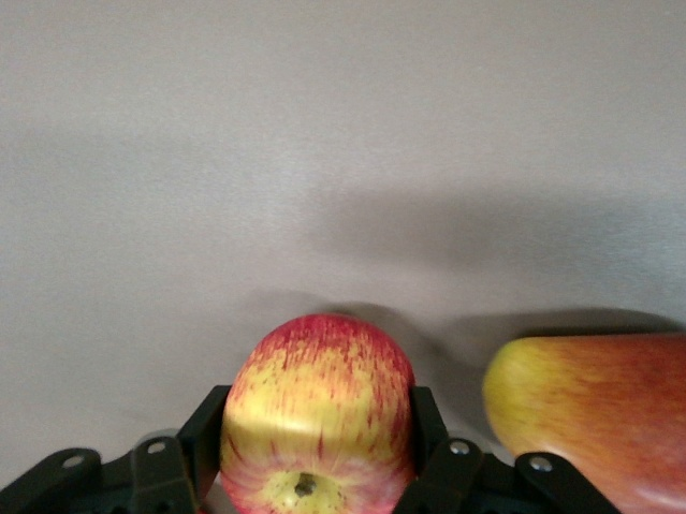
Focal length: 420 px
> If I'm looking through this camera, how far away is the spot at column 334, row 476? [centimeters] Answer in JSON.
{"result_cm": 11.7}
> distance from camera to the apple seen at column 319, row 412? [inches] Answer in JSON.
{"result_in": 4.6}
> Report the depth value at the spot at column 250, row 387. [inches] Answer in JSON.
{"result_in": 4.9}
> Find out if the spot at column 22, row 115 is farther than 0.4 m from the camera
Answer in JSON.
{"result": false}
